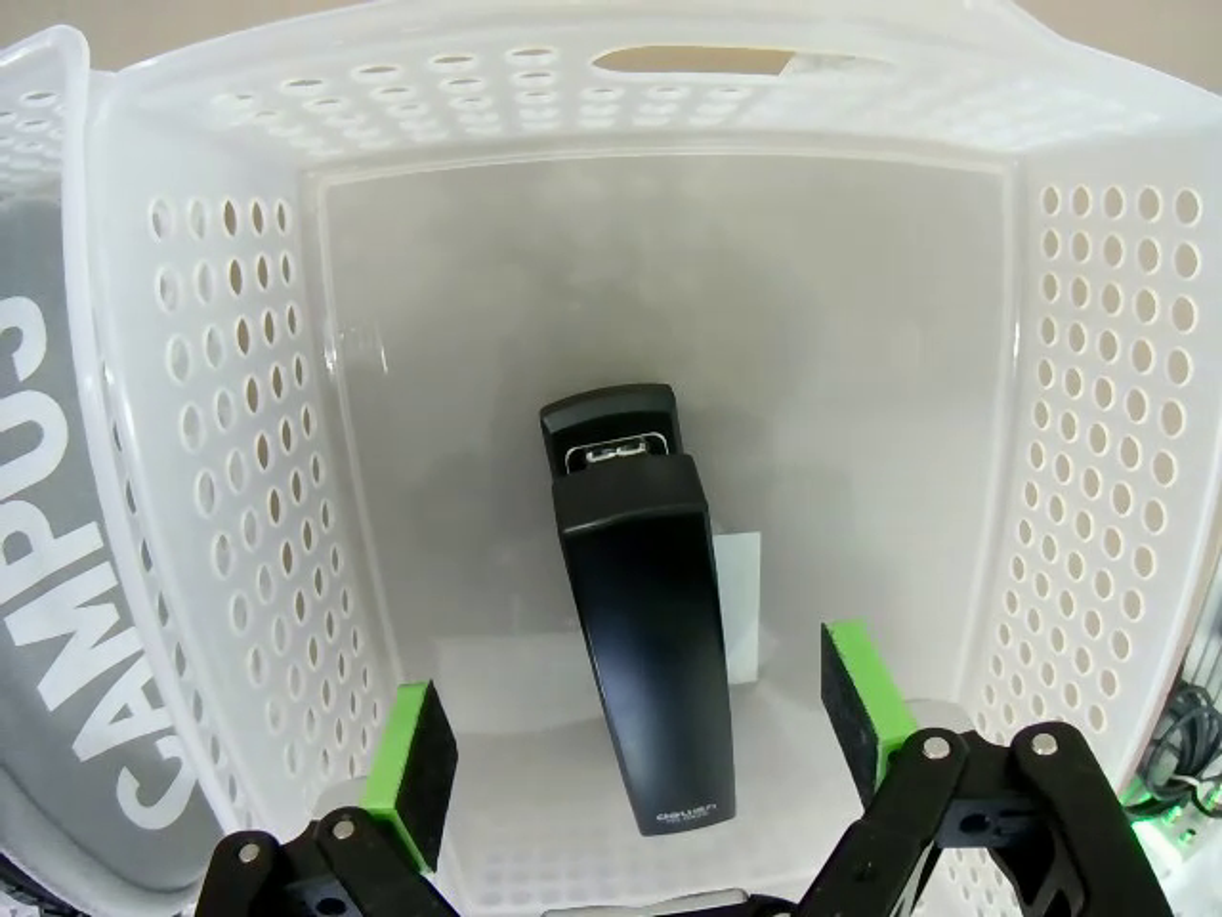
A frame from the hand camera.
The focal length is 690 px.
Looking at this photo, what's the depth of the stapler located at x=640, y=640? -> 0.144m.
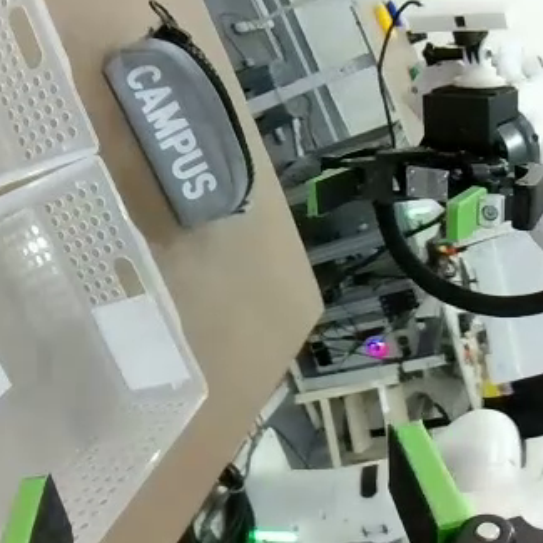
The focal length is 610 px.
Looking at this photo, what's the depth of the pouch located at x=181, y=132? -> 0.616m.
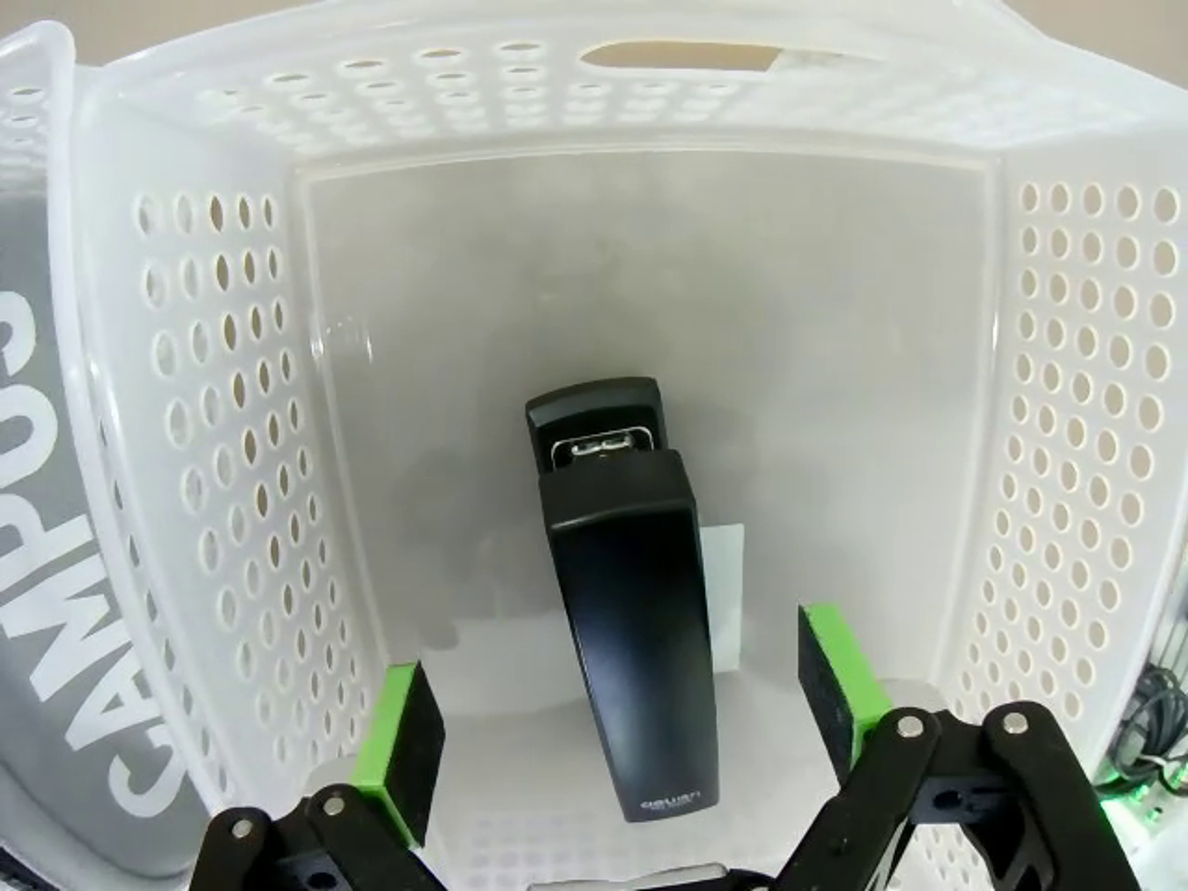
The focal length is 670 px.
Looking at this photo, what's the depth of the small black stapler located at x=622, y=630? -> 0.139m.
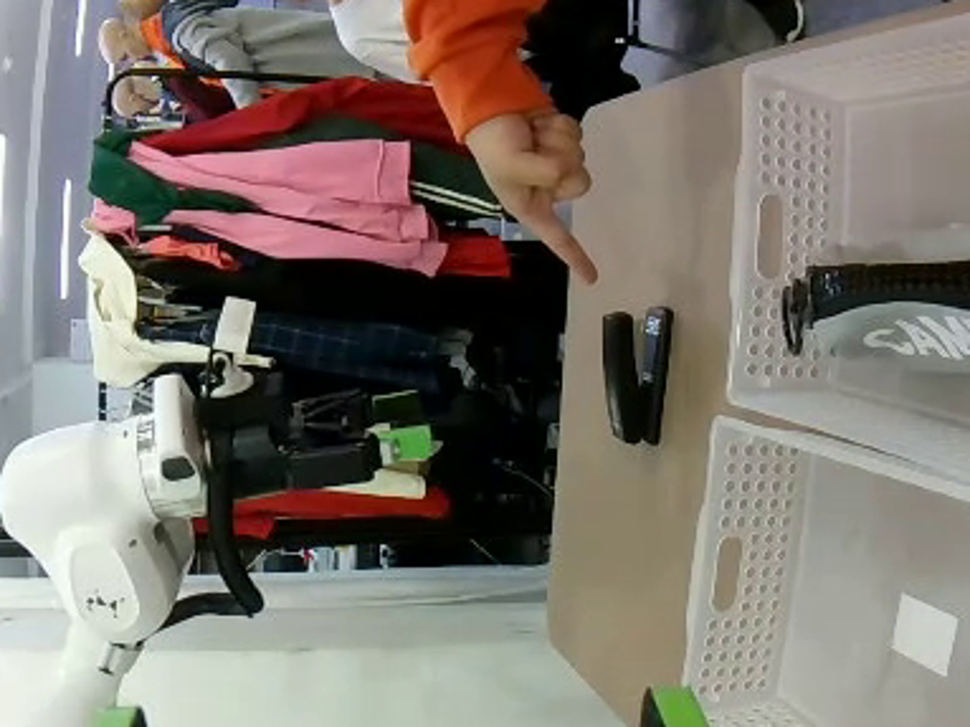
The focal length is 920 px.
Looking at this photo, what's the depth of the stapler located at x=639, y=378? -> 0.779m.
